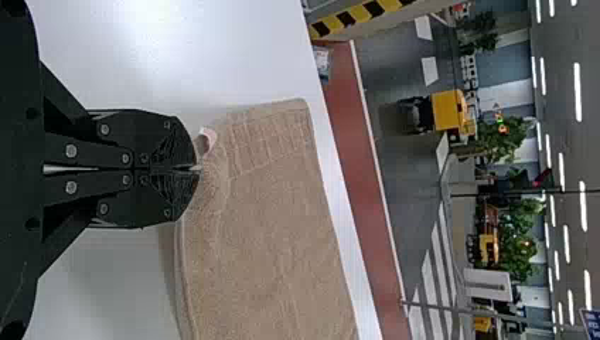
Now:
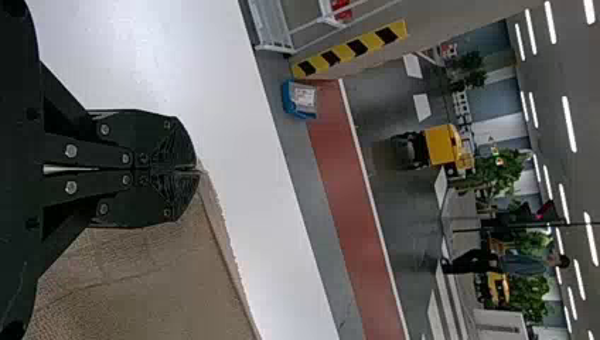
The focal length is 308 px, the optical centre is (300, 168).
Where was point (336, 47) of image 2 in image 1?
[352, 8]
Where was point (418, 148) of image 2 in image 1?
[423, 113]
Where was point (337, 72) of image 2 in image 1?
[350, 34]
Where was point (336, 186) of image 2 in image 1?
[344, 148]
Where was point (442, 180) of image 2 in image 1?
[444, 146]
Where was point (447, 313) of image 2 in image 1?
[440, 271]
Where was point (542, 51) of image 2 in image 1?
[560, 14]
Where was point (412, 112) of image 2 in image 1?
[419, 76]
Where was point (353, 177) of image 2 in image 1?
[360, 140]
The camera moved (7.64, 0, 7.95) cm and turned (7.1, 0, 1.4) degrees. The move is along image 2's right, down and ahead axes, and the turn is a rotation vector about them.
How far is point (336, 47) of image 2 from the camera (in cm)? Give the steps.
Match in image 1: (352, 8)
Lens distortion: small
Without the rotation = (352, 8) rotated by (-7.1, 0, -1.4) degrees = (346, 53)
Shift in x = 346 - 336 = 10 px
Pixels from centre = 346 - 300 = 46 px
Depth = (focal length * move right - pixels from centre * move ahead) / shift = (308 * 7.64 - 46 * 7.95) / 10 = (2353.12 - 365.7) / 10 = 1987.42 / 10 = 198.7 cm
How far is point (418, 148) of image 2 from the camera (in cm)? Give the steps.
Match in image 1: (423, 113)
Lens distortion: small
Without the rotation = (423, 113) rotated by (-7.1, 0, -1.4) degrees = (420, 149)
Shift in x = 420 - 418 = 2 px, too small to triangulate
Estimated depth: about 450.4 cm
